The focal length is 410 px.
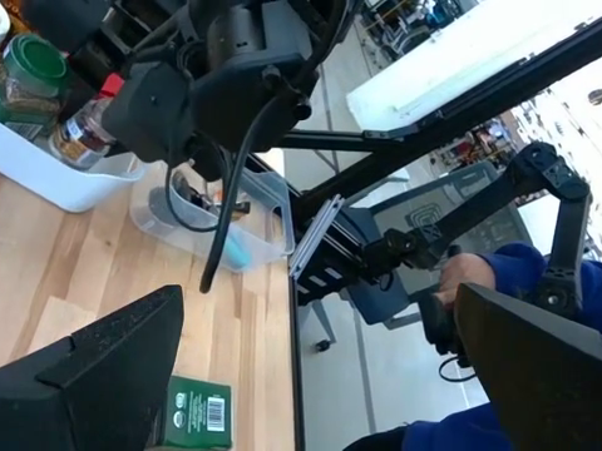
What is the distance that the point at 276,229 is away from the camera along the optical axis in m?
0.626

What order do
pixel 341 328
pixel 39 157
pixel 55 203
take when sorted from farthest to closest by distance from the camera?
pixel 341 328 > pixel 55 203 > pixel 39 157

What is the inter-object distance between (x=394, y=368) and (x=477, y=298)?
283.6 cm

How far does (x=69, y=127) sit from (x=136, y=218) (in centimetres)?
13.2

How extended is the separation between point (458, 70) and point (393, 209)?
2.593 m

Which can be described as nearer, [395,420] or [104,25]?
[104,25]

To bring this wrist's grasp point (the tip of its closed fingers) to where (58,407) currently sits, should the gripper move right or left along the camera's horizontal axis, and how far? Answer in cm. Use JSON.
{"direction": "left", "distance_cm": 4.0}

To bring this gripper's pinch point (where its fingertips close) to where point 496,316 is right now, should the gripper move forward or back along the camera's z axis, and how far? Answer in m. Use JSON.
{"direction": "back", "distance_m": 0.020}

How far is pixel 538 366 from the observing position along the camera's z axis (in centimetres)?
7.8

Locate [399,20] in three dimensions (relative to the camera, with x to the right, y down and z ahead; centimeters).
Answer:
(111.0, -232.1, 464.9)

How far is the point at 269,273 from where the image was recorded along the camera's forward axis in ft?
1.953

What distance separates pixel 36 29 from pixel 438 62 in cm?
421.0

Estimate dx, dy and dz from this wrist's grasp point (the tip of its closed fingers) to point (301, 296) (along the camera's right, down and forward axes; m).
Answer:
(-0.005, 0.131, 0.759)

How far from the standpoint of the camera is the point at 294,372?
1.771ft

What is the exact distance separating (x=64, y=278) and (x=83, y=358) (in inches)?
12.88

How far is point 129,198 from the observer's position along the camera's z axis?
44.1cm

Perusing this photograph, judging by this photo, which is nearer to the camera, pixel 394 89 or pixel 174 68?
pixel 174 68

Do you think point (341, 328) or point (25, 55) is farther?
point (341, 328)

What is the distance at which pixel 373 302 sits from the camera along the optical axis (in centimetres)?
162.3

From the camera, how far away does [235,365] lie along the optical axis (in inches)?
18.08

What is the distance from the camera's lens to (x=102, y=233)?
39.4 centimetres

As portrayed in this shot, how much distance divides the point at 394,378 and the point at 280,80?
2726 millimetres

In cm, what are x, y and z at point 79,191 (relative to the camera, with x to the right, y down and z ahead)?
(-19.3, -3.0, 34.5)

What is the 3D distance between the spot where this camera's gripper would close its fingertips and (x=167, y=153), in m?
0.206

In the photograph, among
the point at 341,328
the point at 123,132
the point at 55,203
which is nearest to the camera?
the point at 123,132

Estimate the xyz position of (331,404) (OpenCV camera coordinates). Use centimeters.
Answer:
(15.0, 88.2, 199.7)

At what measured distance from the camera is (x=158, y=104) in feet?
0.870
